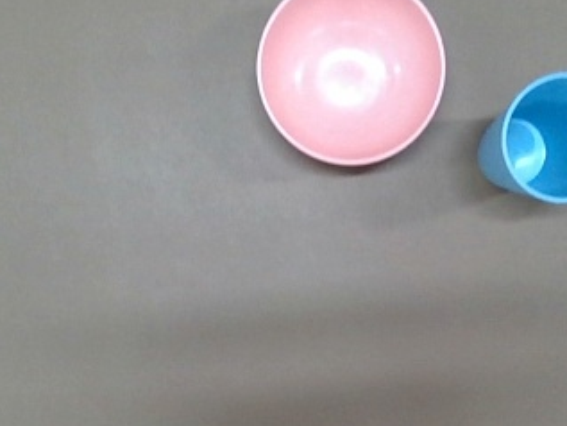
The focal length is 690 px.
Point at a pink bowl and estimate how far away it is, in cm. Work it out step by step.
Location: (349, 58)
Edge pixels: (258, 68), (444, 68)
Span in the image = 444 - 258 = 186 px
Physical span ~ 13.5 cm
Distance from the camera = focal length * physical span / span in the image = 690 * 13.5 / 186 = 50.1 cm
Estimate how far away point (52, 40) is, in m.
0.54
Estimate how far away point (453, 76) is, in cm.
55.2
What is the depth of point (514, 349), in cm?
57.9
